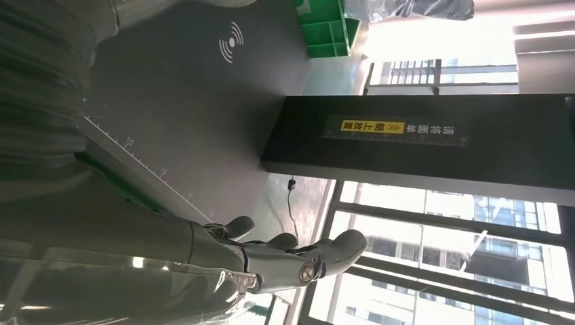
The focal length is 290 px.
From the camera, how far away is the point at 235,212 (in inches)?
16.68
